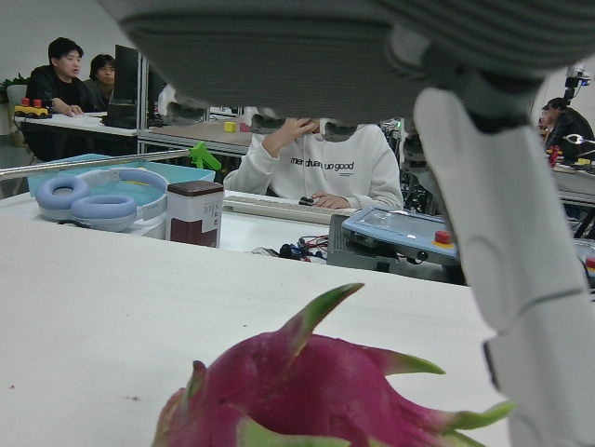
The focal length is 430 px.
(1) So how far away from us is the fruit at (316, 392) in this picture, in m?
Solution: I'd say 0.199 m.
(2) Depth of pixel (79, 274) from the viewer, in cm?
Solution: Close to 48.5 cm.
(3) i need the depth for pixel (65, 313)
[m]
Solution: 0.408 m, roughly.
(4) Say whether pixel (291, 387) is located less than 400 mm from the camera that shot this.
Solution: yes
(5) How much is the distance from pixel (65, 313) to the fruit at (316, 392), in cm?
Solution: That's roughly 31.1 cm.
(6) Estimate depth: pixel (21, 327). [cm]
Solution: Maybe 37.7 cm.
